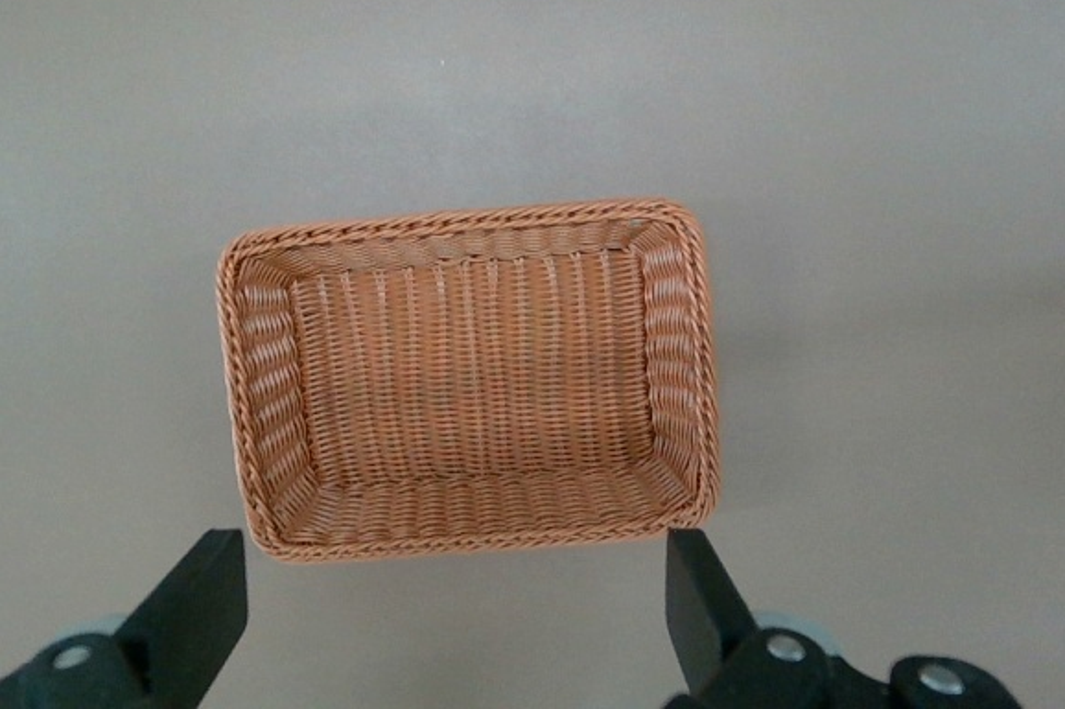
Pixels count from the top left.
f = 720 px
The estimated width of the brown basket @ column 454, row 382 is 0.237 metres.
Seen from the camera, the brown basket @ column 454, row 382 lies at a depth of 0.560 metres.
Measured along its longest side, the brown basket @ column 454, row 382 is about 0.337 metres.
